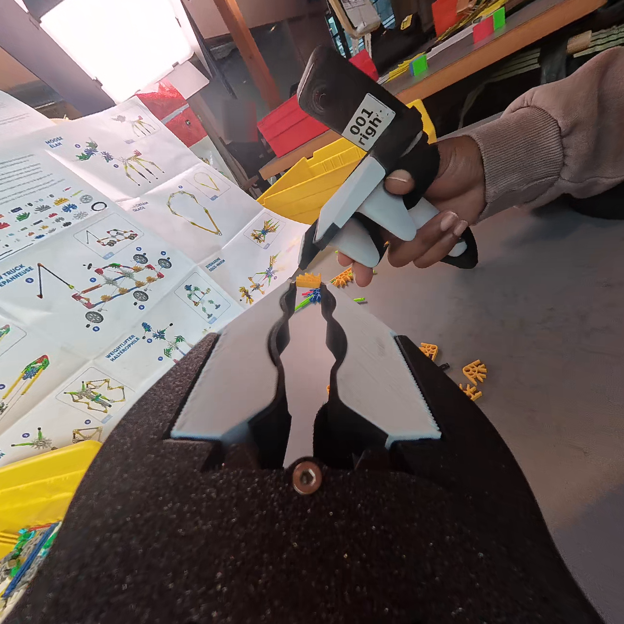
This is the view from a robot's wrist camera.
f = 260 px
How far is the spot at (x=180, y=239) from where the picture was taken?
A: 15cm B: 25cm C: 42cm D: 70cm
C: 42cm
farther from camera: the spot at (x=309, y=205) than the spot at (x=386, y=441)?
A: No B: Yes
B: Yes
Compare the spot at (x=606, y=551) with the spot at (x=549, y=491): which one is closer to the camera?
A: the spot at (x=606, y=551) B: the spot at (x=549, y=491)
A: the spot at (x=606, y=551)
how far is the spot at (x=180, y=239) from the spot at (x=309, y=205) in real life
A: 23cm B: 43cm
A: 23cm
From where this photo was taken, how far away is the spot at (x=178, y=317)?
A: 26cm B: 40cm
B: 40cm
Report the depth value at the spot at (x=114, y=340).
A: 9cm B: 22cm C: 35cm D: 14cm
C: 35cm
